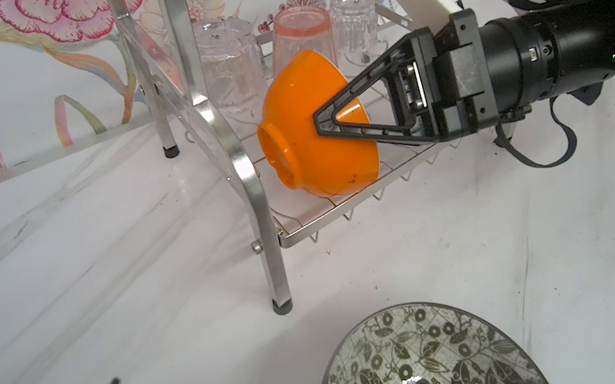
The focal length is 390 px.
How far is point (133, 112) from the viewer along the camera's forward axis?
0.534 metres

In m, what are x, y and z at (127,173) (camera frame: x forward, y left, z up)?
(0.440, 0.197, 0.020)

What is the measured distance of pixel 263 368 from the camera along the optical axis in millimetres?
295

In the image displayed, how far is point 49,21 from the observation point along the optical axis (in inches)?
16.97

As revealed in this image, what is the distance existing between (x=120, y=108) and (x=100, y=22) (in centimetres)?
10.1

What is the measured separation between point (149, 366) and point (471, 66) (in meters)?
0.294

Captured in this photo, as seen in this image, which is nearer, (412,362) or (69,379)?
(412,362)

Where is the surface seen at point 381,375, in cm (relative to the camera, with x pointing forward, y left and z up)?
(24.4, -4.6, -10.6)

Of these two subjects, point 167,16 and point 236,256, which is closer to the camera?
point 167,16

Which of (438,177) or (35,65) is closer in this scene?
(438,177)

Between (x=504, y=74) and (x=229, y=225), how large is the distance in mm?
265

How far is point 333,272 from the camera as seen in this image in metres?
0.346

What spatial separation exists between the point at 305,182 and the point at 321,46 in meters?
0.146

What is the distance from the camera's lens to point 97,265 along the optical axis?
361mm

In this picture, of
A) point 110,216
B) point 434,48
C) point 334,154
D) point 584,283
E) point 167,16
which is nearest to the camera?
point 167,16

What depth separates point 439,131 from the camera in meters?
0.244

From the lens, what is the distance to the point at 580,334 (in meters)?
0.299

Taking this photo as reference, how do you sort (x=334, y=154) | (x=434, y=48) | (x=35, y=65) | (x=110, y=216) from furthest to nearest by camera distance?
(x=35, y=65), (x=110, y=216), (x=334, y=154), (x=434, y=48)

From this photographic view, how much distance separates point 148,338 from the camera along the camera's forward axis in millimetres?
315

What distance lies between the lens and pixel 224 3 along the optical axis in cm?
53.1

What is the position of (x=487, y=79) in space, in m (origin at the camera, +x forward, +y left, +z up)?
(0.221, -0.104, 0.061)

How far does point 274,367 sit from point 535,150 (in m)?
0.359

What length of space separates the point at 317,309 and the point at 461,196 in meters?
0.187
